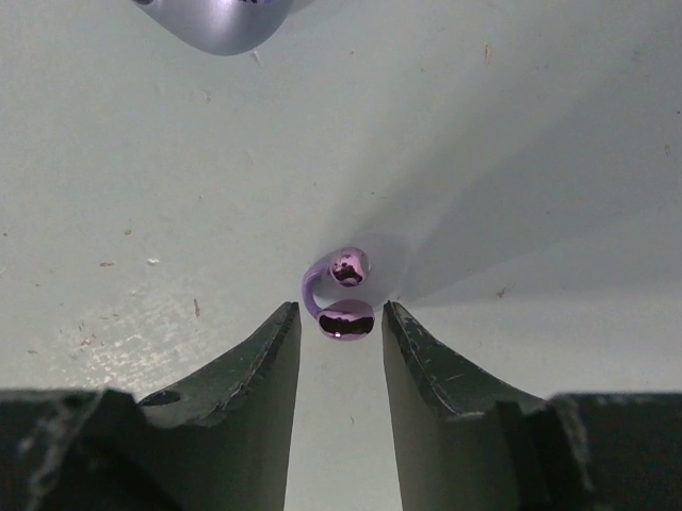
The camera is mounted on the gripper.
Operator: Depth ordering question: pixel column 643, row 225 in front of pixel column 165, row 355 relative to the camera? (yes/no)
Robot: Yes.
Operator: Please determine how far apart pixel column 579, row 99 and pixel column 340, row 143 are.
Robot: In the real scene, pixel column 579, row 99 and pixel column 340, row 143 are separated by 6.7 cm, point to point.
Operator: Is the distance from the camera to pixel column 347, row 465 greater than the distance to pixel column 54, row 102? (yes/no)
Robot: Yes.
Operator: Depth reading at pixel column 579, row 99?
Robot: The z-distance from the camera to pixel column 579, row 99 is 12.2 cm.
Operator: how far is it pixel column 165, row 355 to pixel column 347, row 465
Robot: Taking depth into account, pixel column 165, row 355 and pixel column 347, row 465 are 8.6 cm apart.
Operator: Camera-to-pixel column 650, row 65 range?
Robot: The range from the camera to pixel column 650, row 65 is 11.7 cm.
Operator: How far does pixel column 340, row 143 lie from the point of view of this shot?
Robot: The distance between the lens and pixel column 340, row 143 is 13.8 cm.
